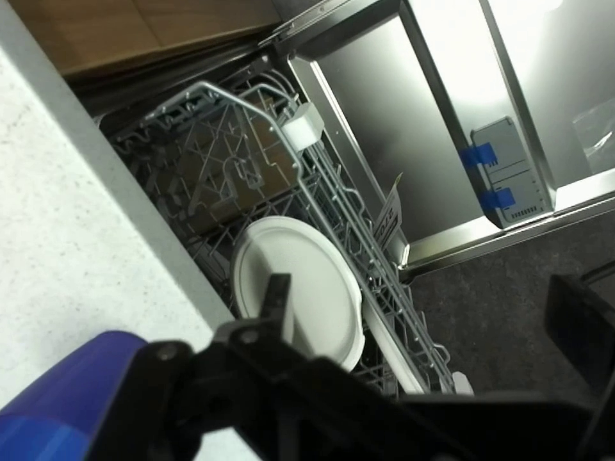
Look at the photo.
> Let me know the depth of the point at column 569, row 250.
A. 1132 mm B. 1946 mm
A
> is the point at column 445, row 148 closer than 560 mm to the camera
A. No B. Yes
A
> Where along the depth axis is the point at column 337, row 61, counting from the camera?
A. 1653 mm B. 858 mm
B
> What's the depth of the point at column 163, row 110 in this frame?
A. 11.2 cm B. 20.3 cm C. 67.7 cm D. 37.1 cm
D
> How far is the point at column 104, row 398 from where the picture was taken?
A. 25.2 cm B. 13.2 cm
A
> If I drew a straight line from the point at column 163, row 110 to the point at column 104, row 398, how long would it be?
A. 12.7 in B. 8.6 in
B
